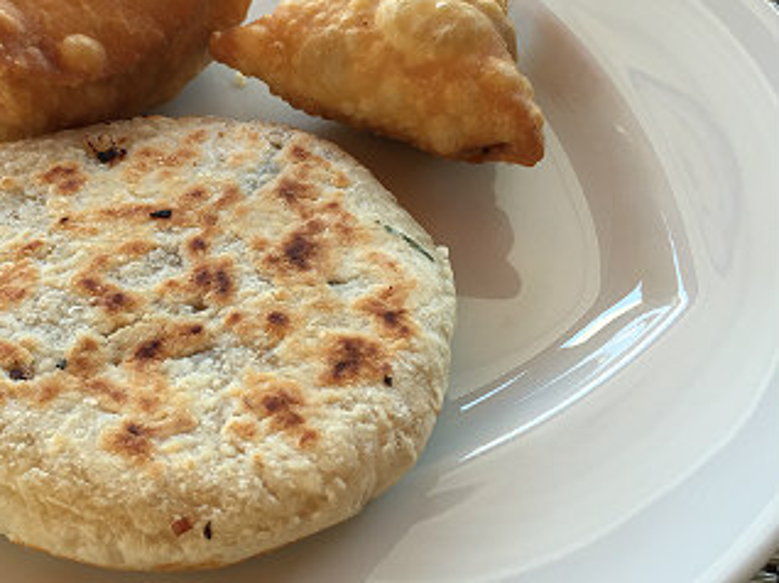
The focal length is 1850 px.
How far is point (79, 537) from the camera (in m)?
0.33
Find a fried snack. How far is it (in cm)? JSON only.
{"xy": [153, 339], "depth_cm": 35.1}
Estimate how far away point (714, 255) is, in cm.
37.6
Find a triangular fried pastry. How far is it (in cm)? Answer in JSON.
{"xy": [400, 57], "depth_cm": 39.6}
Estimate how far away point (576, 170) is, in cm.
40.6
